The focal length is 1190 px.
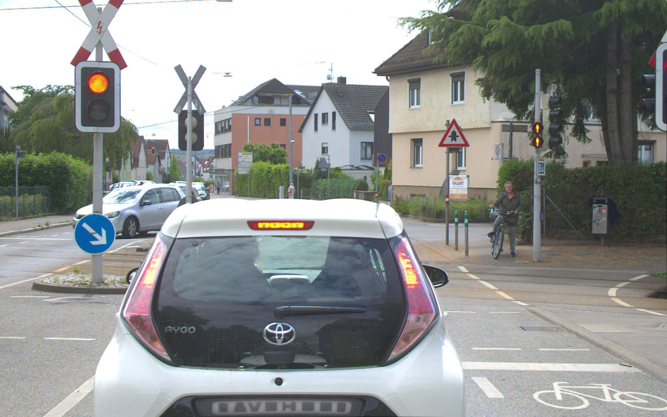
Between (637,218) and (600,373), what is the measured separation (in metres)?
18.0

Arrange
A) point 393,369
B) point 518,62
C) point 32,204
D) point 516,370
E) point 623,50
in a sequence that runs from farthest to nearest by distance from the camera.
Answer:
1. point 32,204
2. point 623,50
3. point 518,62
4. point 516,370
5. point 393,369

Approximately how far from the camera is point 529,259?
25.8 meters

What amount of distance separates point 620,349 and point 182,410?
7.76 metres

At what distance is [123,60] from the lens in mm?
17227

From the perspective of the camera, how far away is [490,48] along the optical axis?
26.6 meters

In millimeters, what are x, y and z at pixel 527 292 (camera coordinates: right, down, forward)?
(3223, 1443, 19526)

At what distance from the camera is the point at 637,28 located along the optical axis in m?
24.8

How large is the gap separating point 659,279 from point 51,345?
1405 centimetres

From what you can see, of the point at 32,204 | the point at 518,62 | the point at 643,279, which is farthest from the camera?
the point at 32,204

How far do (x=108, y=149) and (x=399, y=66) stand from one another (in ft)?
70.9

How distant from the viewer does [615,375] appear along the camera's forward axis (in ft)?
33.7

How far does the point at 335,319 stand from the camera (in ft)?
16.3

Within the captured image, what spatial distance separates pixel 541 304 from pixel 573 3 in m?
10.9

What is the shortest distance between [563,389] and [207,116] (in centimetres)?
2148

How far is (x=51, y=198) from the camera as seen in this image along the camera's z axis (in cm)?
5301

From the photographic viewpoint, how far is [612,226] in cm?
2753

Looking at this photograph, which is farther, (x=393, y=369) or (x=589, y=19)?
(x=589, y=19)

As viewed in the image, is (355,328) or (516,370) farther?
(516,370)

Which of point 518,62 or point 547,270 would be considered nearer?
point 547,270

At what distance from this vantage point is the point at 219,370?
494 cm

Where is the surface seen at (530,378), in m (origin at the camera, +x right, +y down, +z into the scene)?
(1.66, 1.45, 9.92)

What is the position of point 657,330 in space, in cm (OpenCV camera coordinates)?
(373, 144, 1359)
